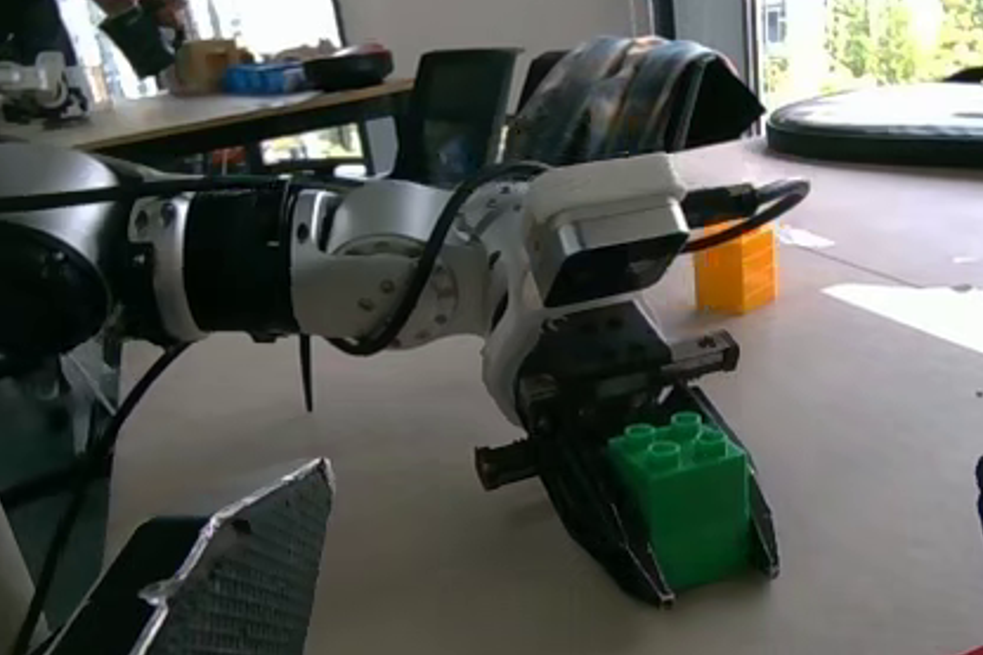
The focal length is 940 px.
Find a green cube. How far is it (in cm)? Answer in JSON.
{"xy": [681, 469], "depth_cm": 27.7}
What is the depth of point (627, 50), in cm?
87.7
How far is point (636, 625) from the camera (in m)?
0.27
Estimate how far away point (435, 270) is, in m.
0.36
